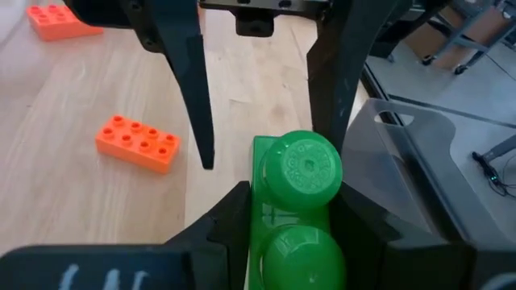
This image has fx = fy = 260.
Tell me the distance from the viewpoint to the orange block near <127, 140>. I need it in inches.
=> 8.7
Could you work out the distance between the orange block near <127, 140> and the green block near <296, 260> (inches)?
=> 7.6
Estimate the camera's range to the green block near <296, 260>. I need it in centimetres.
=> 7.5
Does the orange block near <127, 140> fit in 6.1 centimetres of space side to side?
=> yes
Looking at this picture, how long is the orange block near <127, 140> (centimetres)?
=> 6.4
